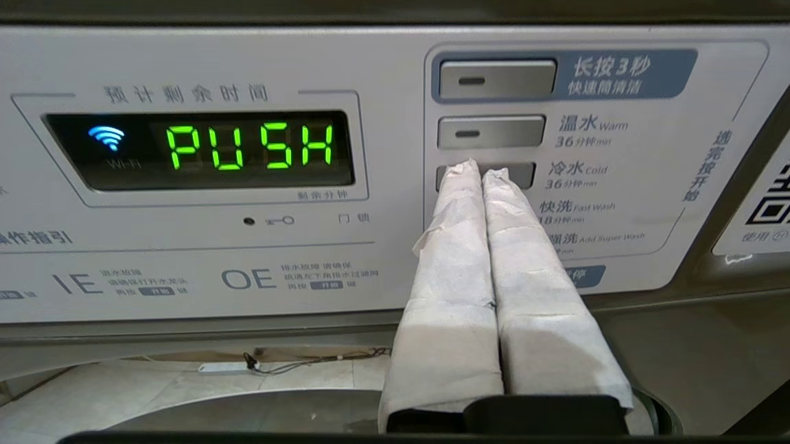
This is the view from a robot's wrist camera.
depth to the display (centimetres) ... 11
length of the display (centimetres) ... 7
